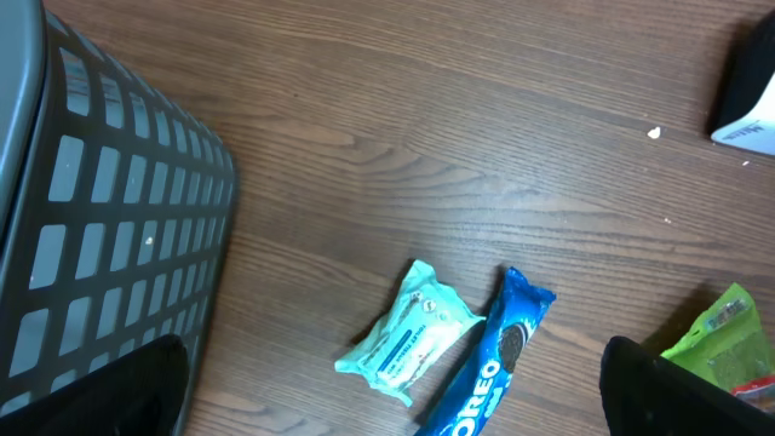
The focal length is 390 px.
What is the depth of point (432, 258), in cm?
39.0
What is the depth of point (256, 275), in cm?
39.7
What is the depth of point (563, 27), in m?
0.38
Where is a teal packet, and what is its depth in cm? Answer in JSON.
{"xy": [429, 319], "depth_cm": 35.7}
